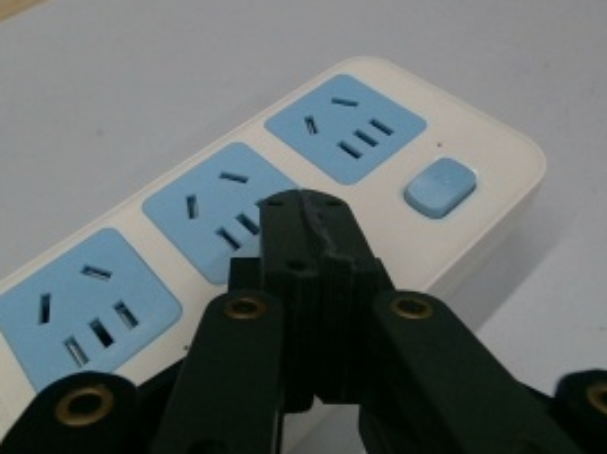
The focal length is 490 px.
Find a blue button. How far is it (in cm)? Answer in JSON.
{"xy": [441, 188], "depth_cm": 12.1}
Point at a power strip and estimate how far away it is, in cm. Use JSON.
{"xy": [371, 138], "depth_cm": 13.5}
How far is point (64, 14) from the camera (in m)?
0.24
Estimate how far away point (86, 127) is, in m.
0.19
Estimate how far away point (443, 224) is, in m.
0.12
